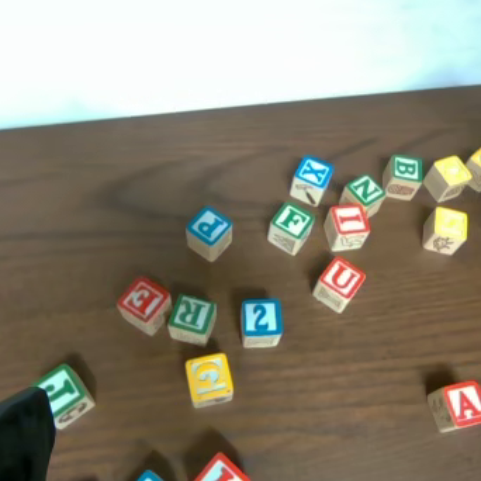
Question: If you swept your gaze across the photo from one side edge to the other, which edge, right or left, should you start from to reach the red-edged block located at (x=144, y=303) as early as possible?
Answer: left

Question: Say someone nudges the red-edged block located at (x=144, y=303) straight away from the middle of the picture. Would it slide right or left?
Answer: left

Question: After mirroring the image top-to-bottom, which would appear higher, the yellow block located at (x=210, y=379) or the red-edged block located at (x=144, y=303)?
Answer: the yellow block

Question: If I slice the image with a vertical cut through the gripper, which piece, right or left, would contain the yellow block located at (x=210, y=379)?
Answer: left

